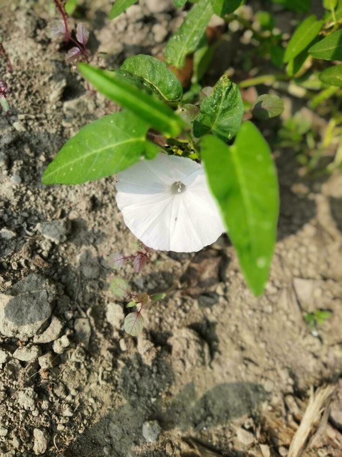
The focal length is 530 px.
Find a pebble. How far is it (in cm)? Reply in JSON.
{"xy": [50, 332], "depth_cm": 32.4}
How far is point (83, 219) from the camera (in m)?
0.36
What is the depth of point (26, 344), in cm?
31.9
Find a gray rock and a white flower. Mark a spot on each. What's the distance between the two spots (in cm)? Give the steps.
Gray rock: pixel (54, 230), depth ≈ 34.3 cm
White flower: pixel (168, 204), depth ≈ 31.7 cm
Gap in the image plane ≈ 7.6 cm
Depth gap = 34.3 - 31.7 = 2.6 cm
Total distance = sqrt(gap in the image plane^2 + depth gap^2) = sqrt(7.6^2 + 2.6^2) = 8.0 cm
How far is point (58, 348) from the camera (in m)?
0.32
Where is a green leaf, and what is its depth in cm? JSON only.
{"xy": [245, 198], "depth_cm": 23.4}
